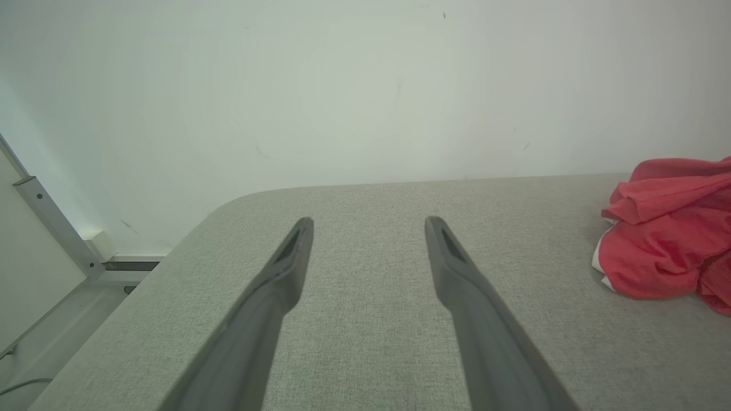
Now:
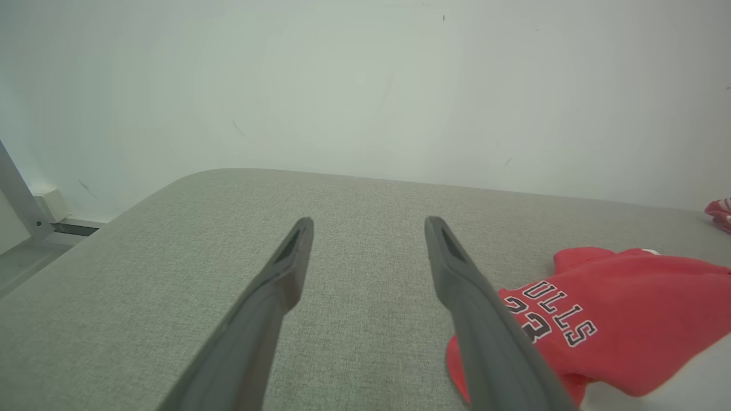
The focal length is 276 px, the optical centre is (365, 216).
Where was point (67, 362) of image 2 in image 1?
[163, 392]
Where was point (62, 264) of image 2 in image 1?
[135, 304]
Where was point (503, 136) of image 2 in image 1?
[519, 121]
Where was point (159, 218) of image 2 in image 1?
[210, 250]
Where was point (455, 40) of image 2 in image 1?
[458, 36]
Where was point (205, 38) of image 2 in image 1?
[220, 73]
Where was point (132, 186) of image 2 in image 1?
[170, 219]
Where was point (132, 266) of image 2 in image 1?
[198, 299]
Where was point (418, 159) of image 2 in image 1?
[436, 156]
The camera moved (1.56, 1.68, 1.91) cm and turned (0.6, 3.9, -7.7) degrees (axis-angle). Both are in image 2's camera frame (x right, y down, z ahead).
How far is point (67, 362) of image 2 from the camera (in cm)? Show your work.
Same point in image 1: (163, 392)
Lens distortion: too large to triangulate
Depth ≈ 17.4 cm
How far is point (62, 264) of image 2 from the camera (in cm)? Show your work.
Same point in image 1: (135, 304)
Lens distortion: too large to triangulate
Depth ≈ 25.7 cm
